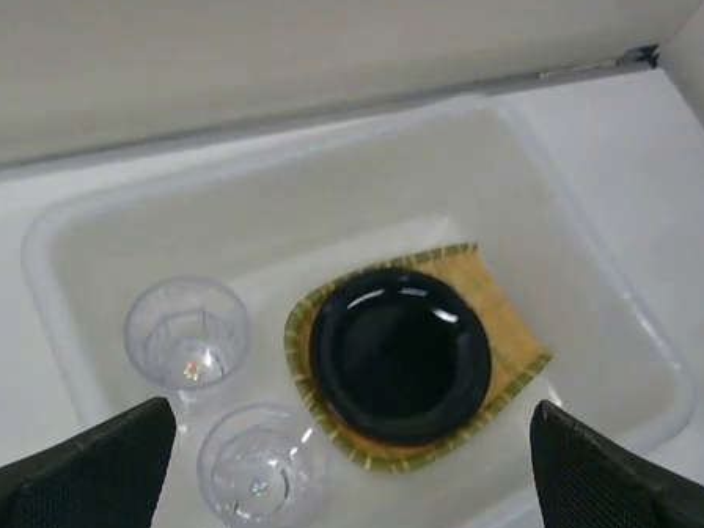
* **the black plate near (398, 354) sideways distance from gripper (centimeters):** right 2.5
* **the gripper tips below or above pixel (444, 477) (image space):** above
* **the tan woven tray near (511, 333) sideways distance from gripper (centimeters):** right 12.4
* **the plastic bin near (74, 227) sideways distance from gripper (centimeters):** left 18.4
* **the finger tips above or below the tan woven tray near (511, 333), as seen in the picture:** below
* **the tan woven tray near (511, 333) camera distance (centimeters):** 53.7
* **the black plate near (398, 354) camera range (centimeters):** 49.7
